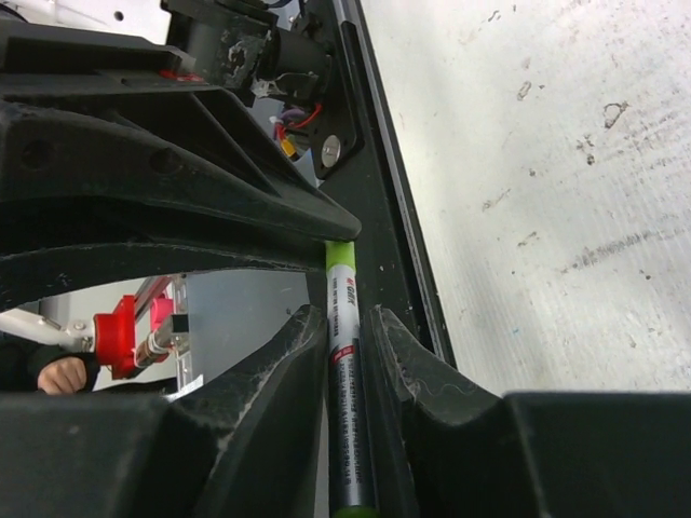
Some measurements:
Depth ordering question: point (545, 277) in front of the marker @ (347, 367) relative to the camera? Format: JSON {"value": false}
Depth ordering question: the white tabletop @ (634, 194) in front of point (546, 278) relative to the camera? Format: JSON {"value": true}
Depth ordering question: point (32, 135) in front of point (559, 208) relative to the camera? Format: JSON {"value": true}
